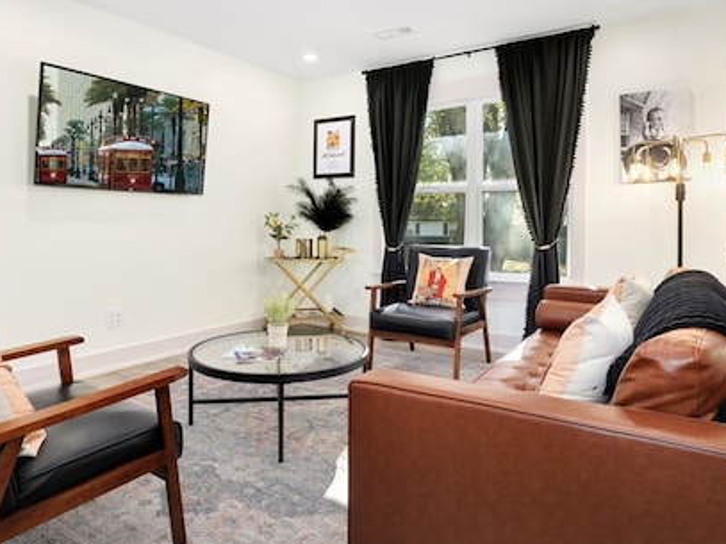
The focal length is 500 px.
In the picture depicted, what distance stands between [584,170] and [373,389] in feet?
10.6

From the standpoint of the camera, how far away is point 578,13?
11.3 ft

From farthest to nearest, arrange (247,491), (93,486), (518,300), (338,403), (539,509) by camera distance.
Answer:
1. (518,300)
2. (338,403)
3. (247,491)
4. (93,486)
5. (539,509)

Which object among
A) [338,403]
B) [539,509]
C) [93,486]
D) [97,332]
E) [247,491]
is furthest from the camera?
[97,332]

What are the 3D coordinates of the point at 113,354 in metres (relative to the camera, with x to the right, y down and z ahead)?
(-1.81, 0.58, 3.66)

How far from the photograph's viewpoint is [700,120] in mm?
3459

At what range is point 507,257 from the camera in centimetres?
434

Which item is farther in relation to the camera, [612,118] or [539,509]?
[612,118]

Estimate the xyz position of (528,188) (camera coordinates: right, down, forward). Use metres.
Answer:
(1.30, -0.67, 3.95)

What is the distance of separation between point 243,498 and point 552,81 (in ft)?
11.5

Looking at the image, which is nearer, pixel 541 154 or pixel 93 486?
pixel 93 486

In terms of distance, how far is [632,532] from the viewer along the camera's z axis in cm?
101

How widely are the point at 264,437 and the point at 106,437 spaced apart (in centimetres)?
110

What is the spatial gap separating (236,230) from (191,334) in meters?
1.01

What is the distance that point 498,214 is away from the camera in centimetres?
436

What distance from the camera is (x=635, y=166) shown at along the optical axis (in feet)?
10.8

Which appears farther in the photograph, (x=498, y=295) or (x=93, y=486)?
(x=498, y=295)

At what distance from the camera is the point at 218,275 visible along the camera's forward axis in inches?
176

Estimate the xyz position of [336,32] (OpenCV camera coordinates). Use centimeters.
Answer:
(-21, -188, 381)

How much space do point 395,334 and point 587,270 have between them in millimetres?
1597

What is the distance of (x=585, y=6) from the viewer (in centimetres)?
333

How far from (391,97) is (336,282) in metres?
1.89

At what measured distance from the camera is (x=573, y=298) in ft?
9.84
